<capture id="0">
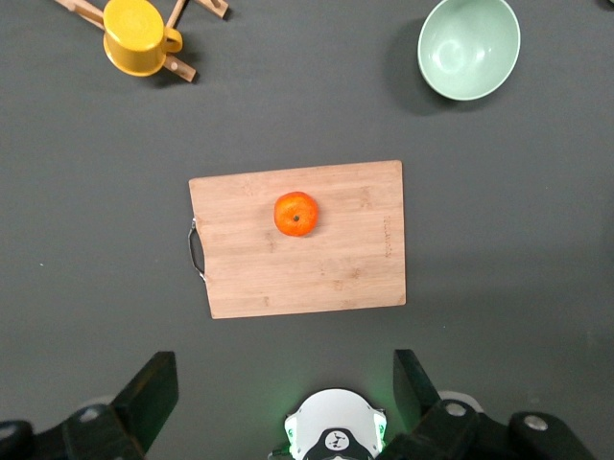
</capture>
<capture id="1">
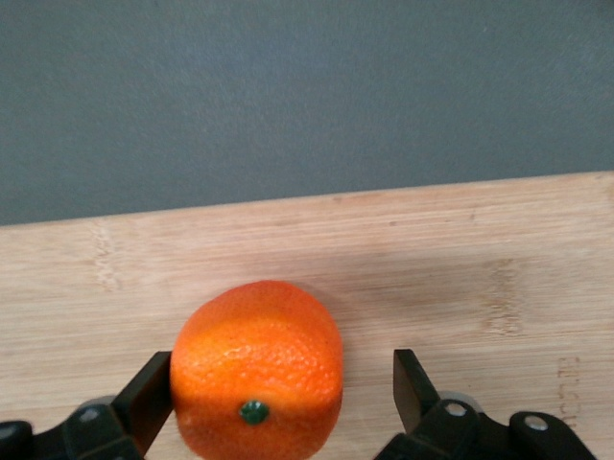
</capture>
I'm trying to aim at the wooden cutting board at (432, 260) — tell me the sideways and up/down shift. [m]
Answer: Shift it 0.066 metres right and 0.050 metres up.
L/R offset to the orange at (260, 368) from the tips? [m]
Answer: My estimate is 0.005 metres left.
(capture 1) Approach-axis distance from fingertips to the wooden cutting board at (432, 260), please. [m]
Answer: The wooden cutting board at (432, 260) is 0.009 metres ahead.
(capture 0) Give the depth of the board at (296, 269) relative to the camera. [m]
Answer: The board at (296, 269) sits about 0.611 metres away.
